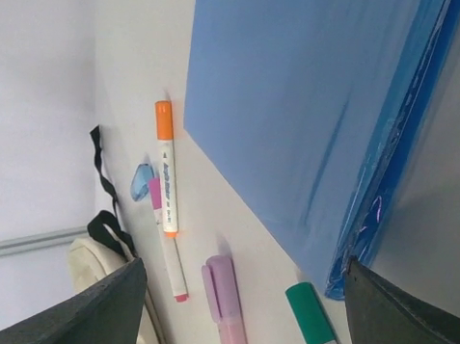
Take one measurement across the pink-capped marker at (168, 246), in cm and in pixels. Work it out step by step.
Actual size ≈ 12.2 cm
Opposite edges: (152, 178), (182, 301)
Apparent size = √((182 - 152)² + (301 - 178)²) = 127 px
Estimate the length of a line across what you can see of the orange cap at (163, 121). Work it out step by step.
Actual size ≈ 3.0 cm
Opposite edges: (162, 100), (165, 138)
Apparent size = √((165 - 162)² + (138 - 100)²) = 38 px
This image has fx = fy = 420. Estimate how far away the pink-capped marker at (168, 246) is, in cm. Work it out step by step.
Depth = focal length · actual size / apparent size = 420 · 12.2 / 127 = 40.3 cm
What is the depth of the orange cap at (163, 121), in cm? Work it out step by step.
Depth = focal length · actual size / apparent size = 420 · 3.0 / 38 = 33.2 cm
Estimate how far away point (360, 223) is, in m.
0.14
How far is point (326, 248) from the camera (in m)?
0.15
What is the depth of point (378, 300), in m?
0.11
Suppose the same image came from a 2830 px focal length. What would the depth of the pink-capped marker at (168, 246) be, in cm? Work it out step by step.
Depth = focal length · actual size / apparent size = 2830 · 12.2 / 127 = 271.9 cm
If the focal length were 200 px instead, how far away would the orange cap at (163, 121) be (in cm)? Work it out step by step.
Depth = focal length · actual size / apparent size = 200 · 3.0 / 38 = 15.8 cm
